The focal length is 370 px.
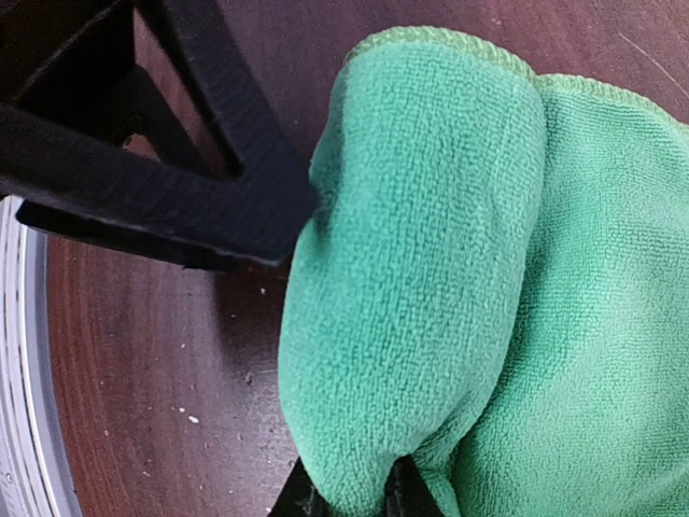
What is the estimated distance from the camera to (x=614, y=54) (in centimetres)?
10.5

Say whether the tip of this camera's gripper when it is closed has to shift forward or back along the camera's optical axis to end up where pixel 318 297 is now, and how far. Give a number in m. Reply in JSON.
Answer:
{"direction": "back", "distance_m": 0.020}

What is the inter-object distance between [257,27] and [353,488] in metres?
0.189

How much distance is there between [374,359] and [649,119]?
0.395 ft

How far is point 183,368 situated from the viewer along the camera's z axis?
13.9 cm

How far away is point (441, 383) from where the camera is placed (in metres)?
0.068

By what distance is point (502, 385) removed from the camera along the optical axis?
0.310 feet

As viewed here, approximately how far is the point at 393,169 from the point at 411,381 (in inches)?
1.61

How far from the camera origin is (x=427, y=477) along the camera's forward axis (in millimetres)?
80

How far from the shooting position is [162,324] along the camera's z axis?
0.144 meters

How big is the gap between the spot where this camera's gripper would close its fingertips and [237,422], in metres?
0.060

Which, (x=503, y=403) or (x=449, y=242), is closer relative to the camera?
(x=449, y=242)

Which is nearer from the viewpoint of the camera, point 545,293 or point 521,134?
point 521,134

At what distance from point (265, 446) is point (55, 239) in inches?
7.24

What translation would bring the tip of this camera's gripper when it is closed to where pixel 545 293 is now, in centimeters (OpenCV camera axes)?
(5.6, -4.4, 0.5)

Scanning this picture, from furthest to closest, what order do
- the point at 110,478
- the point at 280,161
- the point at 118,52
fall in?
1. the point at 110,478
2. the point at 118,52
3. the point at 280,161

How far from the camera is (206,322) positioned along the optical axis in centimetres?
13.8

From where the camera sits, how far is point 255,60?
149 mm

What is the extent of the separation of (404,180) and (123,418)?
0.176 m

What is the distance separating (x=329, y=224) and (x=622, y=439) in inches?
4.36

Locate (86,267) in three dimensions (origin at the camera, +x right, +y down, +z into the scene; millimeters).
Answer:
(-145, 6, 165)

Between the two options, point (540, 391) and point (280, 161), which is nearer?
point (280, 161)

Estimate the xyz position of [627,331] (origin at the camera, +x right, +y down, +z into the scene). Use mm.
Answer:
(85, 23, 88)

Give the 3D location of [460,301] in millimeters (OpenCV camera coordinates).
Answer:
(22, 9, 70)

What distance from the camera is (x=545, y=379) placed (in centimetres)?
9.2

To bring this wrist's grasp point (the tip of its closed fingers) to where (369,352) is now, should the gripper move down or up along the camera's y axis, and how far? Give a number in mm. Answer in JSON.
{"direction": "up", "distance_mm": 36}

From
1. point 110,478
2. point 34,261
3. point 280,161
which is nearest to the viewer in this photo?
point 280,161
